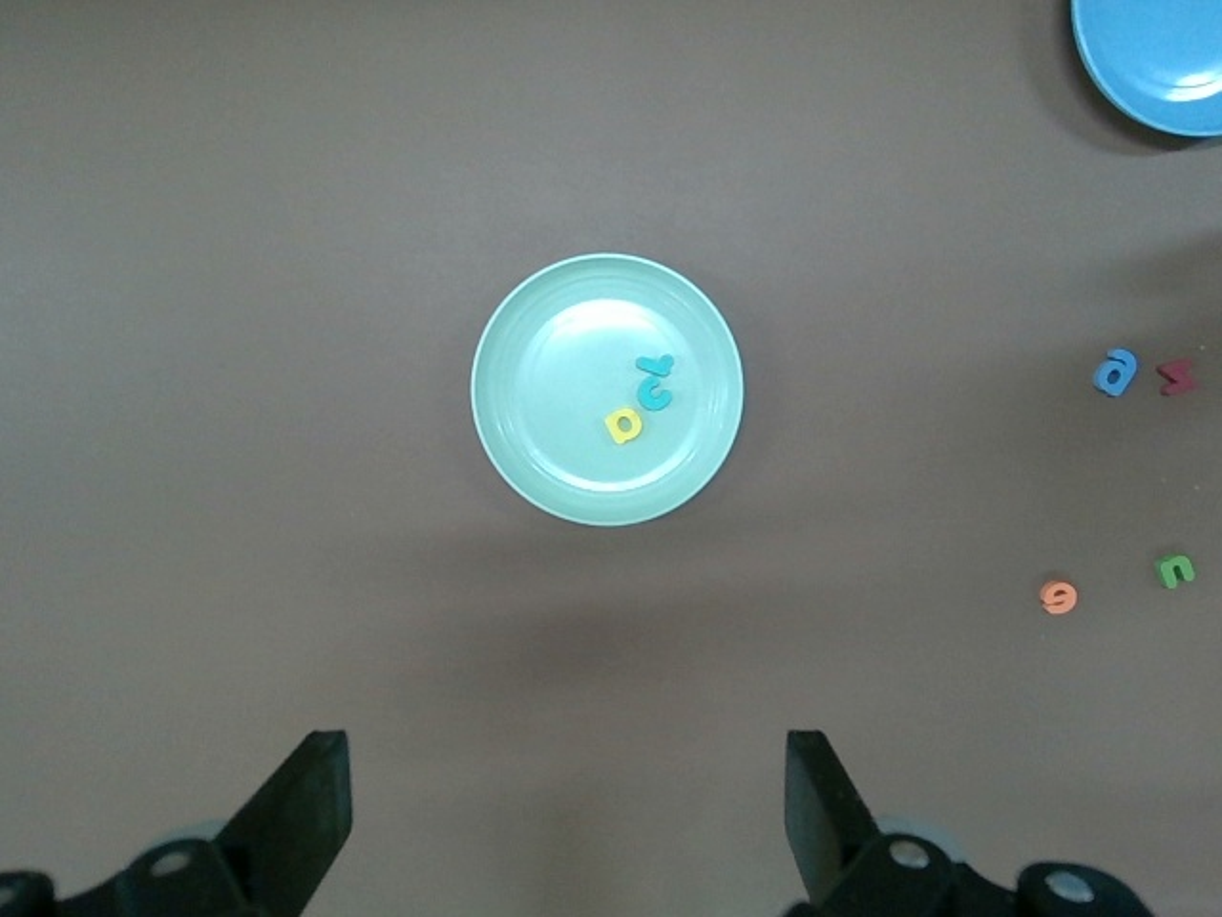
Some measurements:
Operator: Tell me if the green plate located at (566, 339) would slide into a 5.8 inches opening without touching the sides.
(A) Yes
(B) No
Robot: B
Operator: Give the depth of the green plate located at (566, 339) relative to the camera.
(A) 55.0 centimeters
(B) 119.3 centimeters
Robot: A
